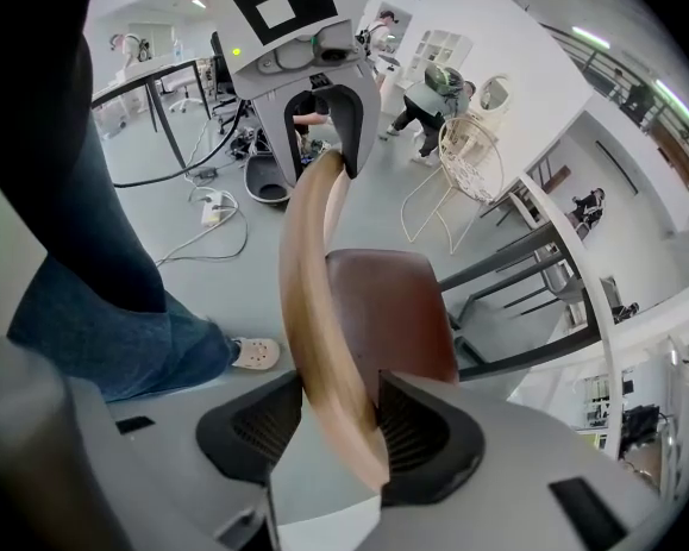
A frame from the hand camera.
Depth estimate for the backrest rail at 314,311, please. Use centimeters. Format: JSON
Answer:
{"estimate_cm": 10.1}
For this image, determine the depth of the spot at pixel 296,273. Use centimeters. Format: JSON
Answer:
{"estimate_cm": 10.6}
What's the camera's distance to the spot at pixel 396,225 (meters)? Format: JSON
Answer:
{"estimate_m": 1.186}
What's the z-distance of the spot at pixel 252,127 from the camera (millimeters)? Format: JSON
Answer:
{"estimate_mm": 1207}
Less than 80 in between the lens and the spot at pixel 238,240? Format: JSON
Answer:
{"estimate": true}
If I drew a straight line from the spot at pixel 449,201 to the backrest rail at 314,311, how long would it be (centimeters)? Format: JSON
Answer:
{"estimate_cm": 196.8}
